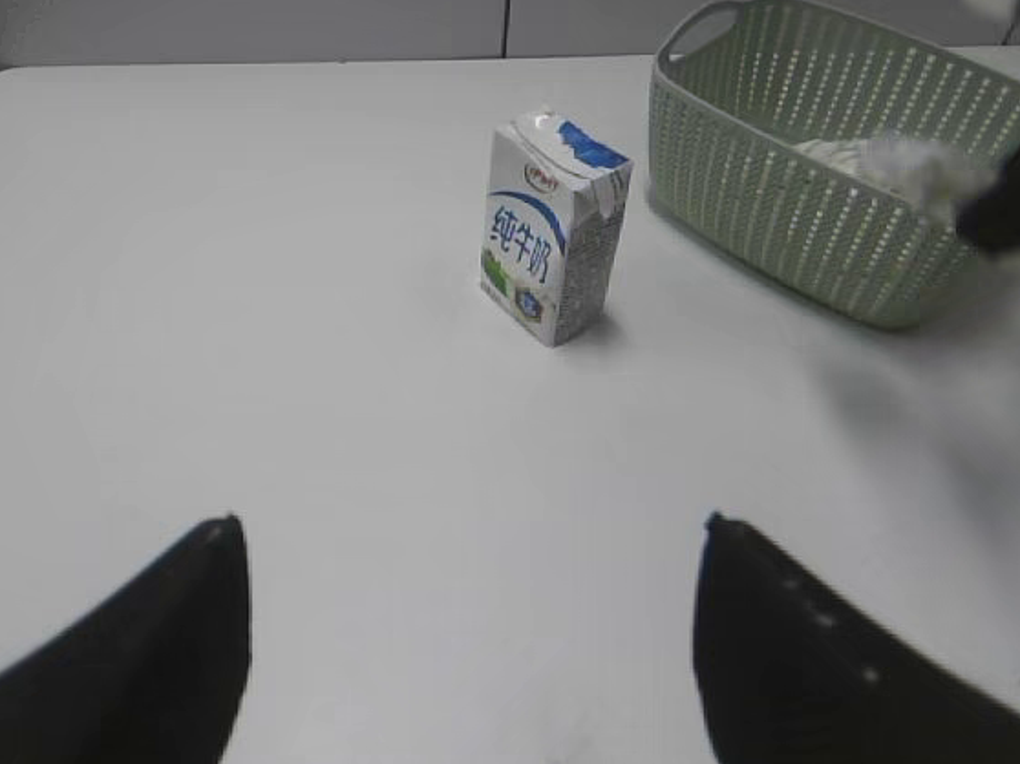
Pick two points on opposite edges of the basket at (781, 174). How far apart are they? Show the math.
Actual span: about 17.0 cm
Opposite edges: (768, 277), (873, 24)
Span in the image = sqrt((873 - 768)^2 + (277 - 24)^2) = 274 px
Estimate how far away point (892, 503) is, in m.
0.426
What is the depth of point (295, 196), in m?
0.579
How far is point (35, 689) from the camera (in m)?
0.078
